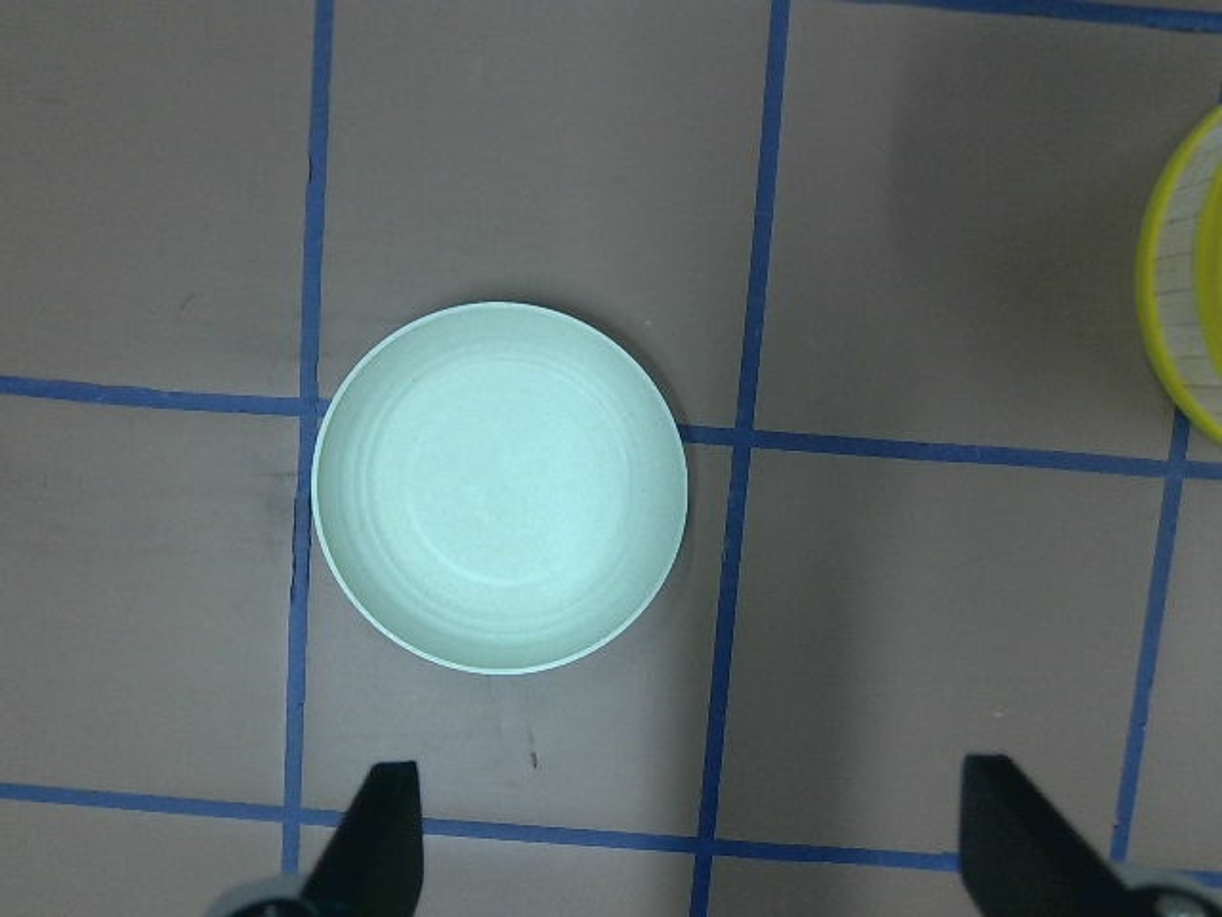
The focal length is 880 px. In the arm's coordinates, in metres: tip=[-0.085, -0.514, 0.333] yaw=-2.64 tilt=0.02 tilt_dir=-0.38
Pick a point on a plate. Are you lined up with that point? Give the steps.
Plate: at (499, 488)
Spot straight below the gripper: (646, 512)
Gap right in the image ≈ -0.082 m
Gap up in the image ≈ 0.013 m
Image right, in the arm's axes = (cos(yaw), sin(yaw)) = (cos(-2.64), sin(-2.64)) = (-0.877, -0.481)
Image up, in the arm's axes = (-sin(yaw), cos(yaw)) = (0.481, -0.877)
Move = gap right * image right + gap up * image up = -0.082 * (-0.877, -0.481) + 0.013 * (0.481, -0.877) = (0.078, 0.028) m
Goal = tip + move = (-0.085, -0.514) + (0.078, 0.028) = (-0.007, -0.486) m
Length of the move = sqrt(0.078^2 + 0.028^2) = 0.083 m
Lined up (within 0.02 m)? 0.083 >= 0.02, so no
